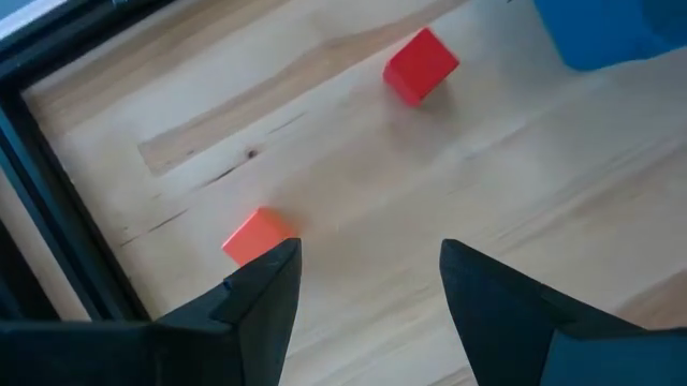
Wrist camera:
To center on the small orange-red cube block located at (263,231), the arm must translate left.
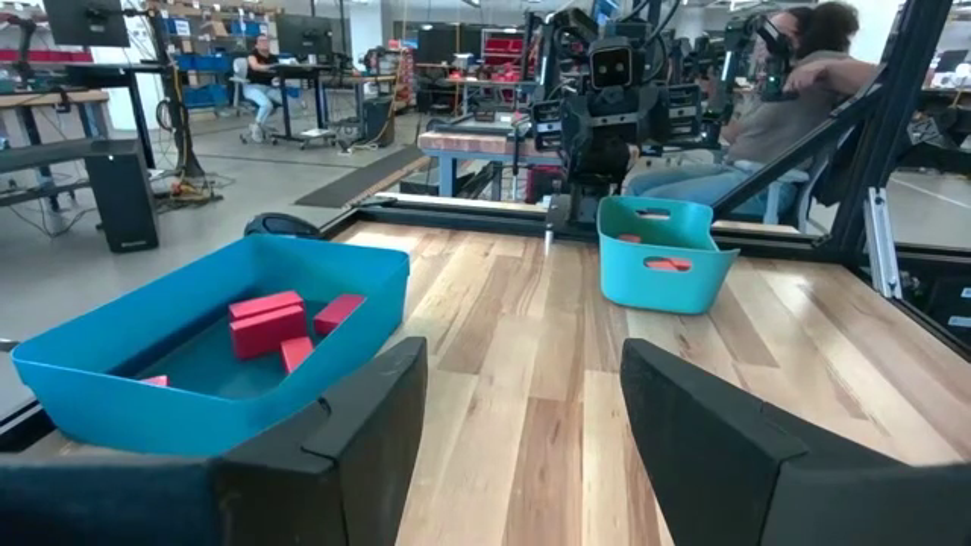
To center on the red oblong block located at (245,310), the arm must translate left.
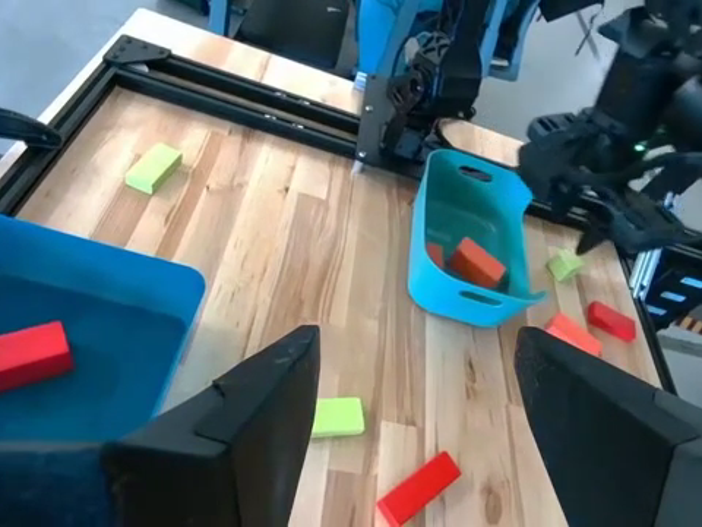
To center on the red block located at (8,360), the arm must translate left.
